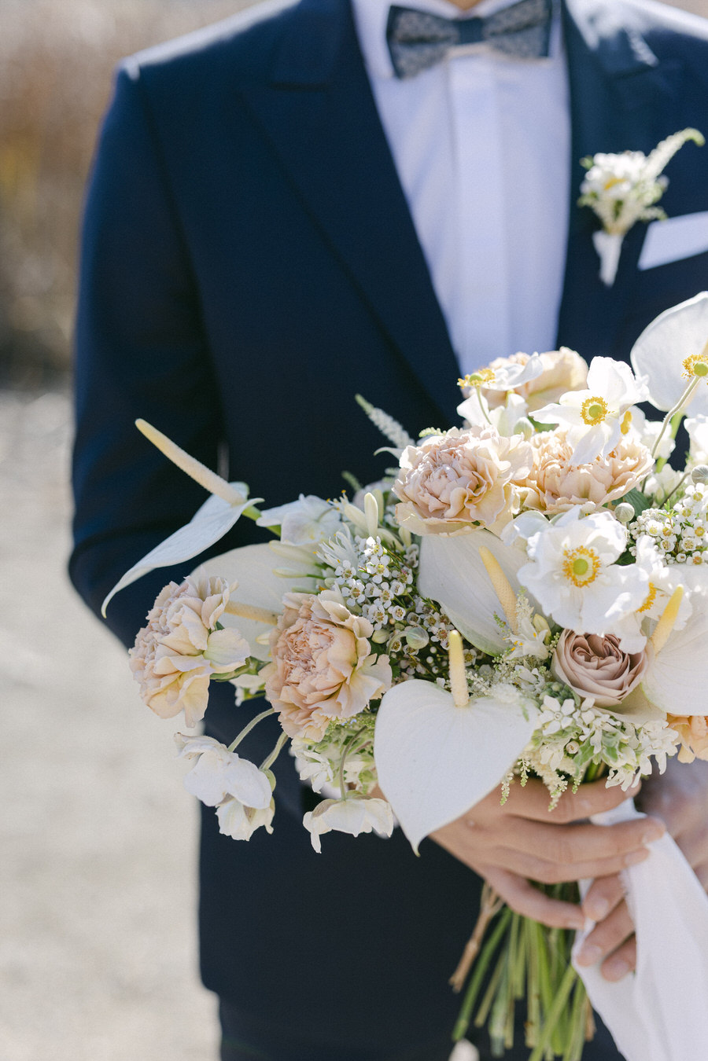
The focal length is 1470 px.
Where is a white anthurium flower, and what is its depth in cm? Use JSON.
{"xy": [446, 751], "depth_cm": 80.2}
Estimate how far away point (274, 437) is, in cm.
123.6
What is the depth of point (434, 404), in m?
1.180
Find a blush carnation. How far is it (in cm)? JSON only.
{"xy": [186, 647], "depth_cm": 83.4}
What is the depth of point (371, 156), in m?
1.204
